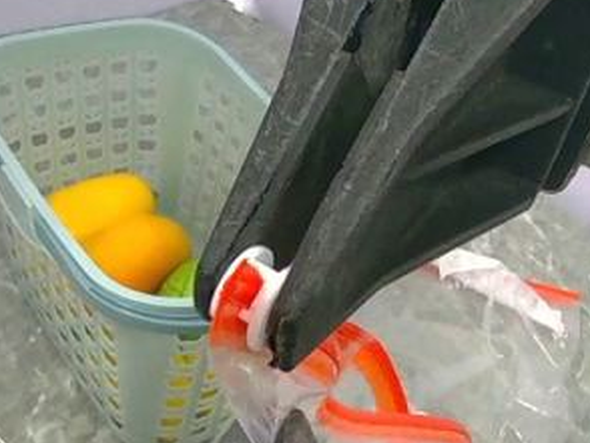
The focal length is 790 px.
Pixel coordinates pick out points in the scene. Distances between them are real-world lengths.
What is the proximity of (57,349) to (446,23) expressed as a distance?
0.506m

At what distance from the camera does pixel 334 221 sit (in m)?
0.126

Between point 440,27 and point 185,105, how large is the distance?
53.3 cm

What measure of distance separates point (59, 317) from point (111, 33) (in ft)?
0.749

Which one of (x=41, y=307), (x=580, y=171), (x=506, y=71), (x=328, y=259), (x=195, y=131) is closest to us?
(x=328, y=259)

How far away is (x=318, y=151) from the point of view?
5.33 inches

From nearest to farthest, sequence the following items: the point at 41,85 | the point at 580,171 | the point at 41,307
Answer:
the point at 41,307
the point at 41,85
the point at 580,171

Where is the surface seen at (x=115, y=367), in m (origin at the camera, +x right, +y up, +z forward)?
(-0.106, -0.086, 0.458)

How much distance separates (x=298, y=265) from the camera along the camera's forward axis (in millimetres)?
127

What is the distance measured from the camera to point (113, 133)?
25.99 inches

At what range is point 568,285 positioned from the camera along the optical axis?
0.750 metres

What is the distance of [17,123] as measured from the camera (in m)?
0.582

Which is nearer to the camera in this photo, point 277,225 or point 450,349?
point 277,225

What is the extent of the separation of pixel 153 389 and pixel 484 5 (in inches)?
14.57

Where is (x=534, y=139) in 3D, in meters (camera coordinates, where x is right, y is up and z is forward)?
(0.049, 0.017, 0.164)

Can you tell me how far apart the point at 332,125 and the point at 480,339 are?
54.4cm

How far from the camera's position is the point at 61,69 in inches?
23.86

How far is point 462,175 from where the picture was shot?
16.1 centimetres

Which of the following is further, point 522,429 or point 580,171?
point 580,171

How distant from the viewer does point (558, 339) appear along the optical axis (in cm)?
66.9

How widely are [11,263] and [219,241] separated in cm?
51.6

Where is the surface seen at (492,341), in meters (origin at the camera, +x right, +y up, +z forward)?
(0.165, -0.101, 0.646)
